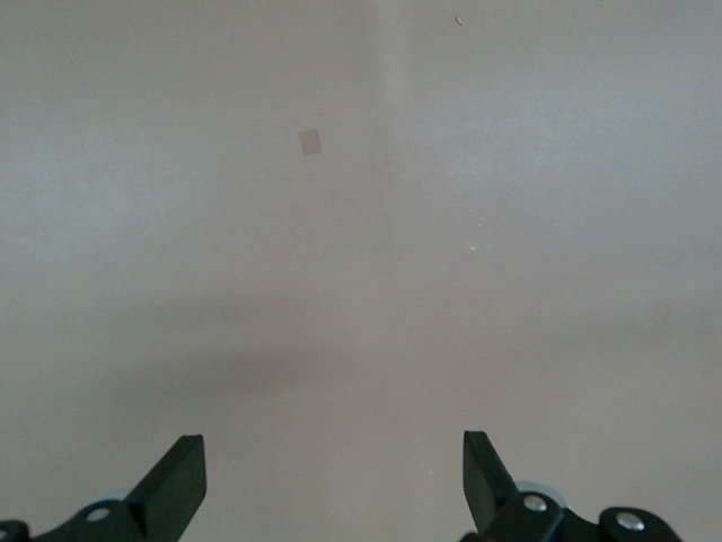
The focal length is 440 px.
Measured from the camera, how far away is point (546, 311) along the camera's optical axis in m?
0.58

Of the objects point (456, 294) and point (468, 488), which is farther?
point (456, 294)

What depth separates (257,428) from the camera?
1.971 ft

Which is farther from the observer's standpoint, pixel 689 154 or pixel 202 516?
pixel 202 516

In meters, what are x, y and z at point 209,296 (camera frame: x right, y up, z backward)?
(-0.204, -0.027, -0.573)

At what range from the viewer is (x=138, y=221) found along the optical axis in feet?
1.83

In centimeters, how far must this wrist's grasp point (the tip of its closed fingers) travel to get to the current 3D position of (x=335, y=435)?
46.7

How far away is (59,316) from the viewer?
0.58 metres

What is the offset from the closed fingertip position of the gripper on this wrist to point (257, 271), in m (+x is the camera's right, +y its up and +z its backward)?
(-0.128, 0.068, -0.404)

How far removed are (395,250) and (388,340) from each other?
0.396 ft

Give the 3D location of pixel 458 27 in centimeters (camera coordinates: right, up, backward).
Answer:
(11.4, 30.0, -52.5)

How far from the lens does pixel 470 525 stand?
2.049ft

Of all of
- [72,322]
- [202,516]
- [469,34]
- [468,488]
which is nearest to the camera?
[468,488]

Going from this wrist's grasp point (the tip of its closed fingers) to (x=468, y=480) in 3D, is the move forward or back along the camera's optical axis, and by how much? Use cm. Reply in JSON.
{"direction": "back", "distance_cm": 2.1}

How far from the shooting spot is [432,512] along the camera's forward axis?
62.1 cm

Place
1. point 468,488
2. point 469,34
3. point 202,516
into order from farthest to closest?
1. point 202,516
2. point 469,34
3. point 468,488

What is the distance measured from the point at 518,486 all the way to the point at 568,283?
0.967 feet

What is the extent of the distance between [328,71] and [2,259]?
48.5 centimetres

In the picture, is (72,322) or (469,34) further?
(72,322)

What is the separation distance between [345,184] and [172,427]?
1.336 ft

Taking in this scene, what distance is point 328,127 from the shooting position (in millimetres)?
542

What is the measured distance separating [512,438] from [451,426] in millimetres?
88

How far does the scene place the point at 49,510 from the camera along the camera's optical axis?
2.021 feet

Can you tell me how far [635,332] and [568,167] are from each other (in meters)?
0.24

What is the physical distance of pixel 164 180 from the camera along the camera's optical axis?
0.55 meters

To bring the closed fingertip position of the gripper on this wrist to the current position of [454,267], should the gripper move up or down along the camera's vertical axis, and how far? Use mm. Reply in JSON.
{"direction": "up", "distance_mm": 74}

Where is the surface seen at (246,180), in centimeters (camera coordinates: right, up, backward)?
(-14.9, 12.1, -55.1)
